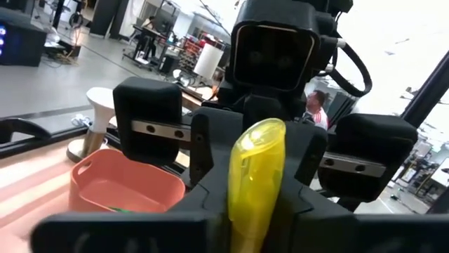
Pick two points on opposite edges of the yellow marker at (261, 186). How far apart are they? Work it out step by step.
Actual size: about 1.7 cm
Edges: (228, 183), (281, 188)
Size in pixels = sqrt((281 - 228)^2 + (188 - 183)^2) = 53 px
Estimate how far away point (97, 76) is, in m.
3.808
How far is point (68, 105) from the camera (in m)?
2.570
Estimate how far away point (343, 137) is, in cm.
15.5
